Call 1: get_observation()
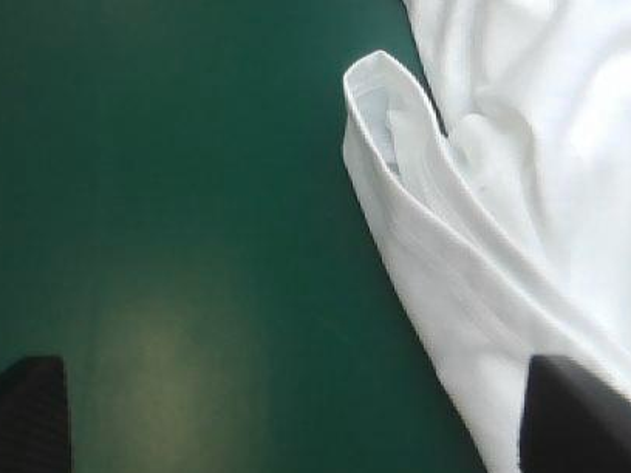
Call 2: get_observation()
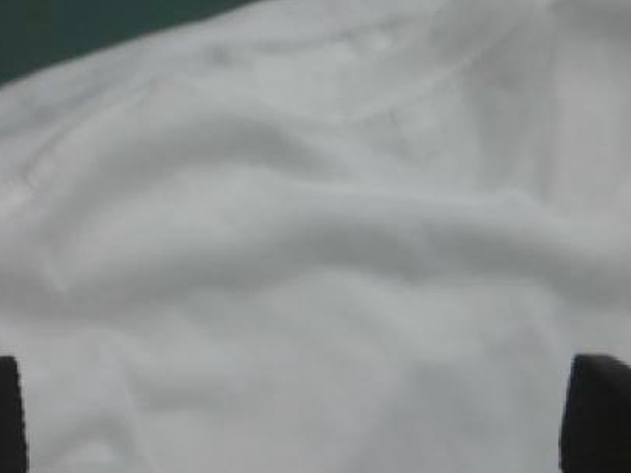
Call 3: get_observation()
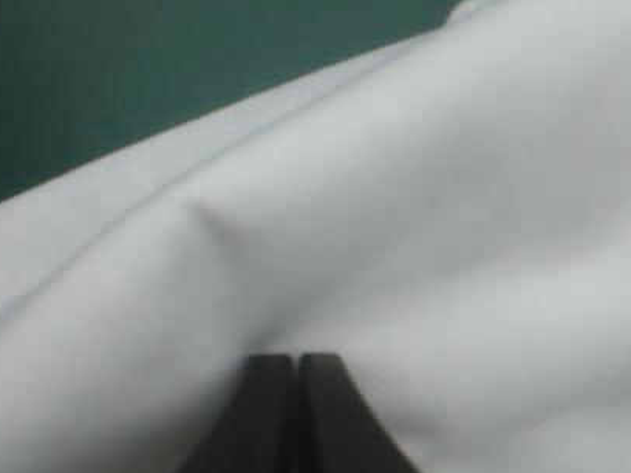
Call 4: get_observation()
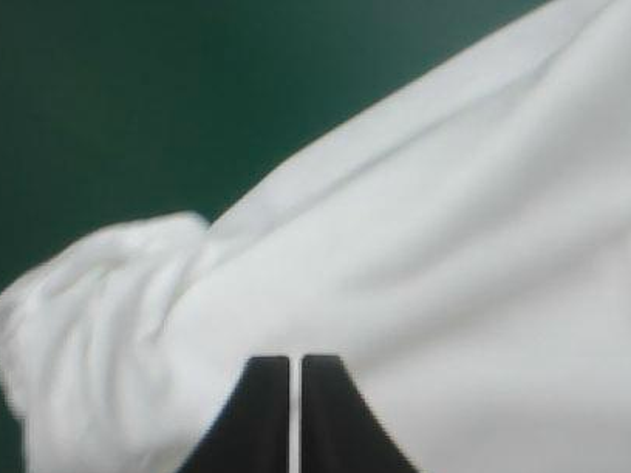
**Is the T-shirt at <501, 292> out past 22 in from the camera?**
no

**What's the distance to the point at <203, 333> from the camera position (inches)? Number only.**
10.2

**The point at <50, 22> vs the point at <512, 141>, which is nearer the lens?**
point at <512, 141>

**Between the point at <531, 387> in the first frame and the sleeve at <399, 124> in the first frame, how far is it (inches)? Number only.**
8.1

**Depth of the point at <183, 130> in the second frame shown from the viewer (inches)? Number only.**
10.5

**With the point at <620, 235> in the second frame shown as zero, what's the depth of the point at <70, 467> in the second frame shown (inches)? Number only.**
-3.2

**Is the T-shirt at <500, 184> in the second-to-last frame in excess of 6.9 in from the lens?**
no

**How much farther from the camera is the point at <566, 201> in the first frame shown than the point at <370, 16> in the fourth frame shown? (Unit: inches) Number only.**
1.6

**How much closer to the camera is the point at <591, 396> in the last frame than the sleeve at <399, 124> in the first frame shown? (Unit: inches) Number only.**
3.1

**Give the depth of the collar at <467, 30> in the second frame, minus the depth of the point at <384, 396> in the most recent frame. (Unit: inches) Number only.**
2.7

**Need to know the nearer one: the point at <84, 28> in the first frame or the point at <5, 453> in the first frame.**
point at <5, 453> in the first frame

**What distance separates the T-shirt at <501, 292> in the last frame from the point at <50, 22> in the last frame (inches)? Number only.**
7.7

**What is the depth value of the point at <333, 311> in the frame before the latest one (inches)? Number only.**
4.7

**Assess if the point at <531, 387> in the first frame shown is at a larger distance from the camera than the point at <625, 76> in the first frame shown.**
no

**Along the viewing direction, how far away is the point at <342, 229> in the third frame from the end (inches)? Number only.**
10.8

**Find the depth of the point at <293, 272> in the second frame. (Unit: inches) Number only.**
10.4

